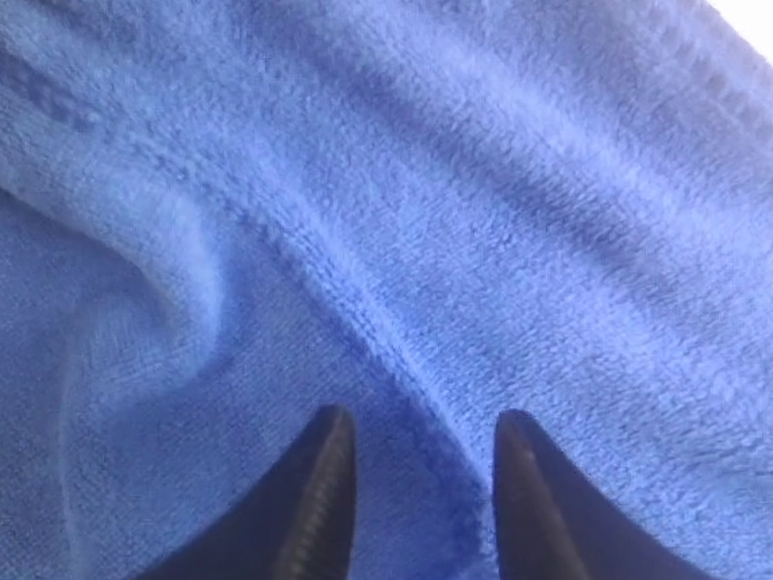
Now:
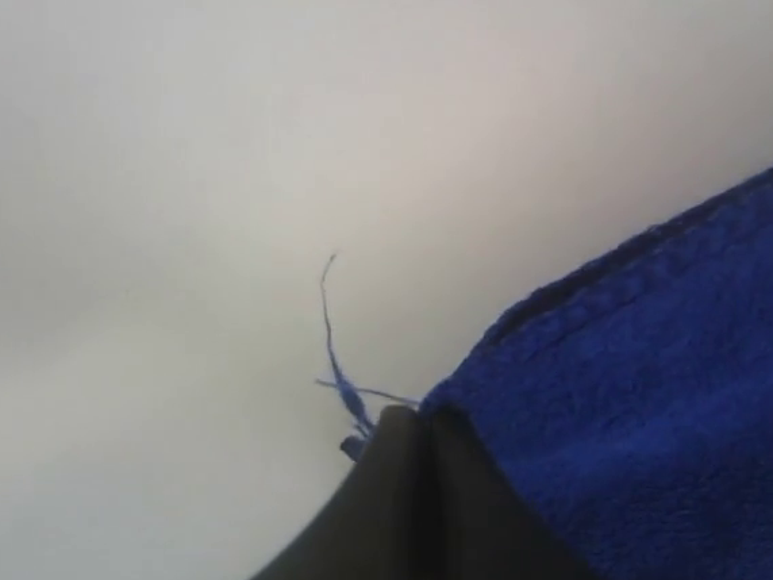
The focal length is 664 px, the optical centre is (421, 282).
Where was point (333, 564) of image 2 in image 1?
on the gripper
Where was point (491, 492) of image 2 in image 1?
on the gripper
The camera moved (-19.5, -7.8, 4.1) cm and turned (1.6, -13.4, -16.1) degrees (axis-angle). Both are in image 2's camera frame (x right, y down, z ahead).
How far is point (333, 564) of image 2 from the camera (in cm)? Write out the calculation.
Match in image 1: it moves with the camera, so can't triangulate
Depth by eye ≈ 7.1 cm
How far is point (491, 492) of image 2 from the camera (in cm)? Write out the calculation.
Match in image 1: it moves with the camera, so can't triangulate
Depth by eye ≈ 8.8 cm
